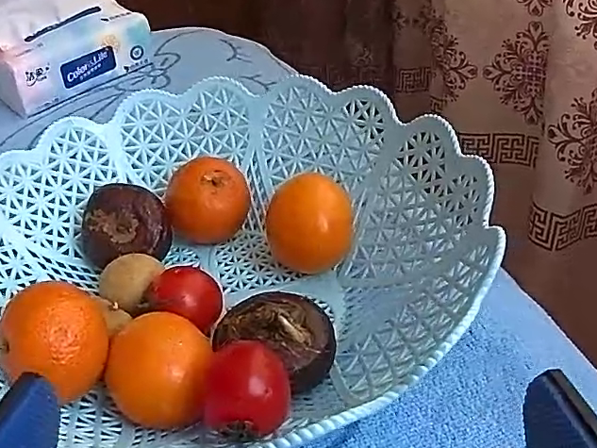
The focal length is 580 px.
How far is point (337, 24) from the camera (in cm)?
105.1
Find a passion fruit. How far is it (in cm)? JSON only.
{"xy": [290, 323], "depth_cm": 18.6}
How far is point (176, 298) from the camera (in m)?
0.205
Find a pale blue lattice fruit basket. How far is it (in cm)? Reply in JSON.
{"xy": [415, 275], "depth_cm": 21.4}
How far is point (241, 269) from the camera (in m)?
0.250
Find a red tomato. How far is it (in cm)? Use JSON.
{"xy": [247, 395], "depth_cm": 15.5}
